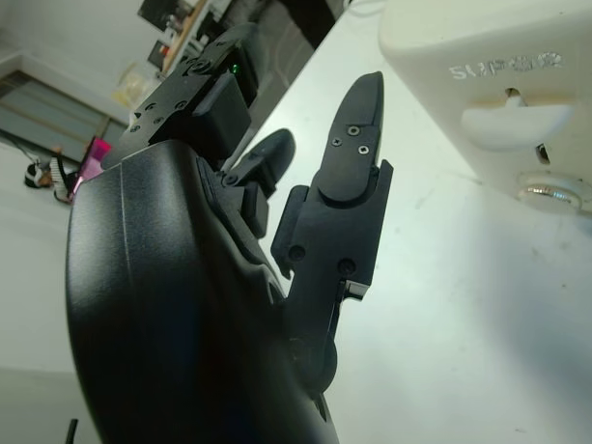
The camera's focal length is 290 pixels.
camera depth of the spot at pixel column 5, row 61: 2.33 m
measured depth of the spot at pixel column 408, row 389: 0.21 m
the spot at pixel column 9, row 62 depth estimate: 2.40 m
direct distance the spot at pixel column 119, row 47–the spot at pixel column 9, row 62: 0.96 m
